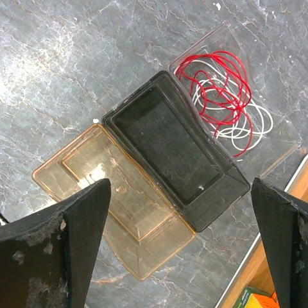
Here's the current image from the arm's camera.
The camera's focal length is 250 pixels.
Along the tool axis, the amber tray @ (121,205) sits beyond the tool tip by 0.072 metres.
The depth of the black tray @ (172,147) is 0.320 metres.
Compared with the fingertips, the black tray @ (172,147) sits off to the side by 0.010 metres left.
